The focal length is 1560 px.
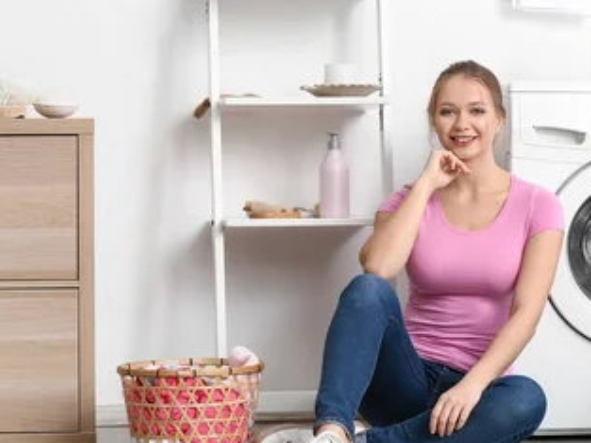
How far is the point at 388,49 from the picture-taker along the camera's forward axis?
361 centimetres

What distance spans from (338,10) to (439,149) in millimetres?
638

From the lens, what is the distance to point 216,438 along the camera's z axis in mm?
2942

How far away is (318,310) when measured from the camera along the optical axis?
147 inches

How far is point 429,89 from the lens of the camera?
3750 mm

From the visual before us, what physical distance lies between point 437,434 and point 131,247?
1.09 meters

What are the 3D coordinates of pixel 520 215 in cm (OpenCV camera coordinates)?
(44, -1, 307)

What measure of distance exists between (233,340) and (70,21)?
840 mm

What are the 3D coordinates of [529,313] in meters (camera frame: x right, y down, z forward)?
(0.45, 0.18, 2.97)

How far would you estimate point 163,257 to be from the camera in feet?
12.2

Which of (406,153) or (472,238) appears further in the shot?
(406,153)

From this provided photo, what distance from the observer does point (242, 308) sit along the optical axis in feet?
12.2

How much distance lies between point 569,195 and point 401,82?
0.64 meters

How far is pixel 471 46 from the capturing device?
376cm

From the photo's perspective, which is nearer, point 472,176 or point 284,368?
point 472,176

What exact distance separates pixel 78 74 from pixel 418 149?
2.69ft

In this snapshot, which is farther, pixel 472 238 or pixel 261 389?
pixel 261 389

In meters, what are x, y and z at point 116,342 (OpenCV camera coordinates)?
(-0.42, 0.28, 3.70)

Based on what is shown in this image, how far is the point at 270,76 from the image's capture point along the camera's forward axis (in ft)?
12.2

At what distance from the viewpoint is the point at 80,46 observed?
145 inches

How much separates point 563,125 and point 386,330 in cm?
68
